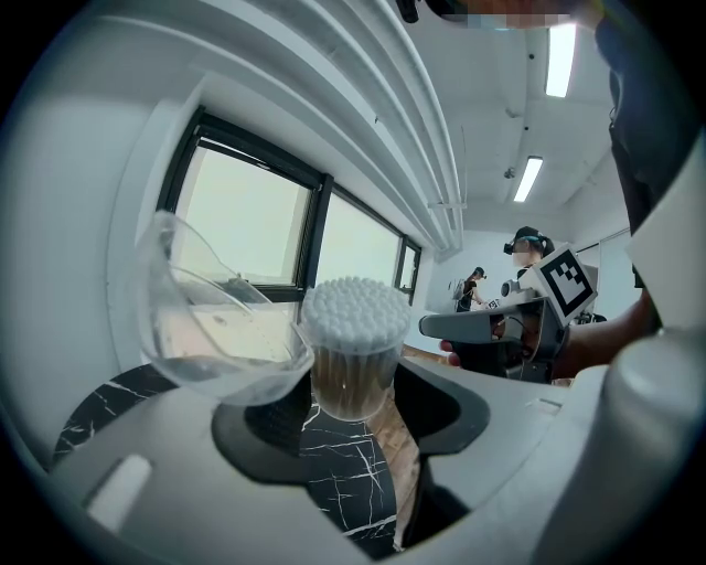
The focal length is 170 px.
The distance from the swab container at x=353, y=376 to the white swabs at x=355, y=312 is 1.4 in.
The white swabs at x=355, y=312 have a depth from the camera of 3.4 in.
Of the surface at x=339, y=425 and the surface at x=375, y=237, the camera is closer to the surface at x=339, y=425.
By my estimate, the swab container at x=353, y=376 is 3.3 in from the camera.
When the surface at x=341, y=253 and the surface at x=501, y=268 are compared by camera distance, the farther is the surface at x=501, y=268.
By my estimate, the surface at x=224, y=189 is 27.4 in from the camera.
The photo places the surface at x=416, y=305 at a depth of 126.8 in.
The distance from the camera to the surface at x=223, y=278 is 30.5 in.
